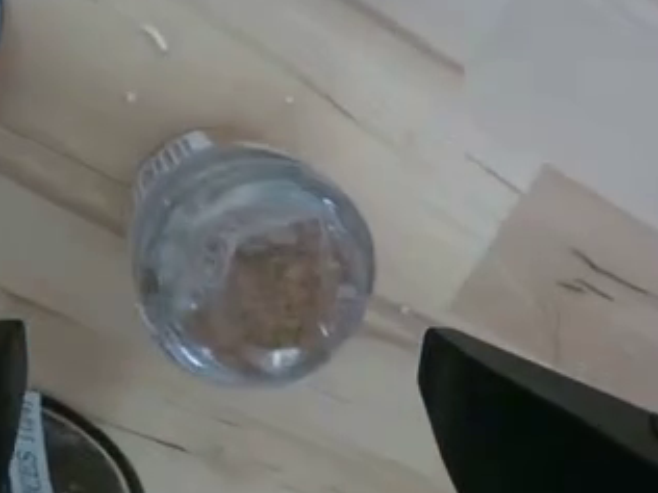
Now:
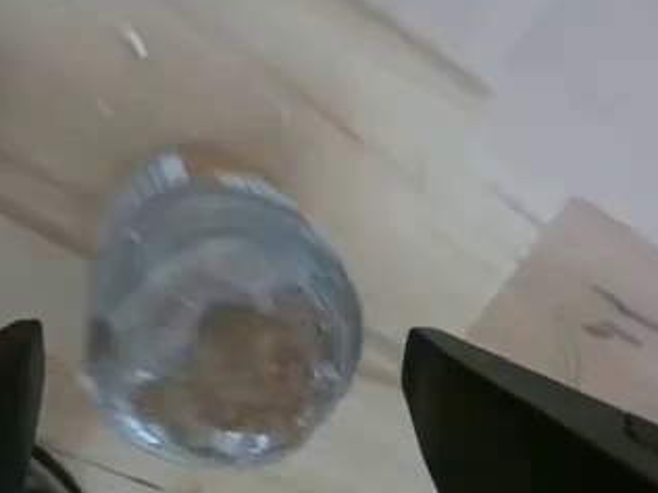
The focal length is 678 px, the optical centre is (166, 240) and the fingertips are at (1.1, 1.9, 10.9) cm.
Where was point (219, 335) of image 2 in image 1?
[254, 266]
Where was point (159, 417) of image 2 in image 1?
[206, 340]
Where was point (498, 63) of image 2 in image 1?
[474, 48]
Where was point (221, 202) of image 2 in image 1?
[247, 158]
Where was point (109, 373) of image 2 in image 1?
[161, 306]
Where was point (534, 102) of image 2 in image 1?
[505, 81]
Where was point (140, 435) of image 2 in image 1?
[189, 360]
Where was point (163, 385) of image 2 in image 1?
[208, 313]
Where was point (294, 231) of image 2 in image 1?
[313, 179]
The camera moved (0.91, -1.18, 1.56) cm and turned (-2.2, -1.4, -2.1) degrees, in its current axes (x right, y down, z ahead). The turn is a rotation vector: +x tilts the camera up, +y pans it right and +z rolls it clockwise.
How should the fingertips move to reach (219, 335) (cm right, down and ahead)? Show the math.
In image 1: (254, 266)
Lens distortion: small
With the camera's turn undone = (254, 266) rotated by (2.2, 1.4, 2.1) degrees = (270, 244)
Disparity in y = 244 - 335 = -91 px
Pixels from centre = 244 - 240 = 4 px
Depth = (focal length · move down - pixels from centre · move ahead) / disparity = (678 · (-1.18) - 4 · 1.56) / (-91) = (-800.04 - 6.24) / (-91) = -806.28 / (-91) = 8.9 cm
Right of the camera = (x - centre x) · depth / focal length = (219 - 166) · 8.9 / 678 = 0.7 cm
Down from the camera = (y - centre y) · depth / focal length = (335 - 240) · 8.9 / 678 = 1.2 cm
Offset = (right, down, depth) - fingertips = (0.7, 1.2, 8.9) - (1.1, 1.9, 10.9) = (-0.4, -0.7, -2.0) cm
Would closing now pinch that exact spot? maybe
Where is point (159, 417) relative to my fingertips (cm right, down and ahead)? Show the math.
In image 1: (206, 340)
Lens distortion: small
With the camera's turn undone = (206, 340) rotated by (2.2, 1.4, 2.1) degrees = (219, 315)
Disparity in y = 315 - 417 = -102 px
Pixels from centre = 315 - 240 = 75 px
Depth = (focal length · move down - pixels from centre · move ahead) / disparity = (678 · (-1.18) - 75 · 1.56) / (-102) = (-800.04 - 117) / (-102) = -917.04 / (-102) = 9.0 cm
Right of the camera = (x - centre x) · depth / focal length = (159 - 166) · 9.0 / 678 = -0.1 cm
Down from the camera = (y - centre y) · depth / focal length = (417 - 240) · 9.0 / 678 = 2.3 cm
Offset = (right, down, depth) - fingertips = (-0.1, 2.3, 9.0) - (1.1, 1.9, 10.9) = (-1.2, 0.4, -1.9) cm
Would closing now pinch that exact spot? yes
